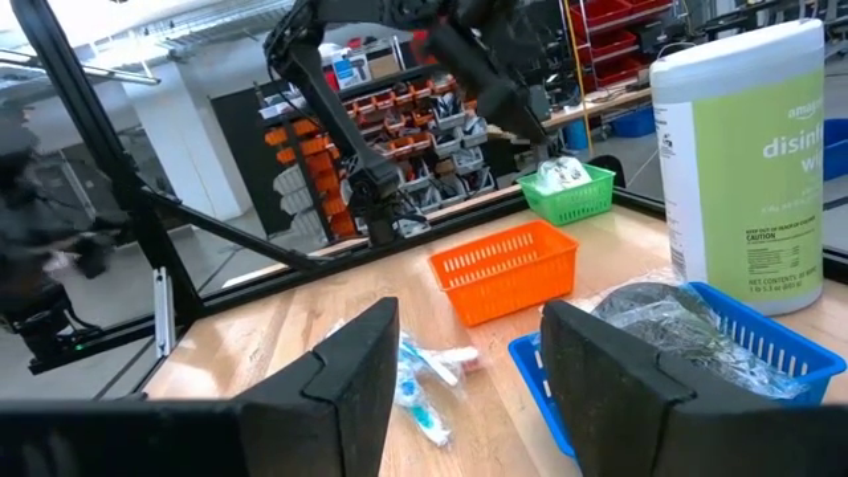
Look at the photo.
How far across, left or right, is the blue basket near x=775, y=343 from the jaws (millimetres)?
right 196 millimetres
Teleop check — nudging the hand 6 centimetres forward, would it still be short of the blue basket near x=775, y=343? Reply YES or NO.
YES
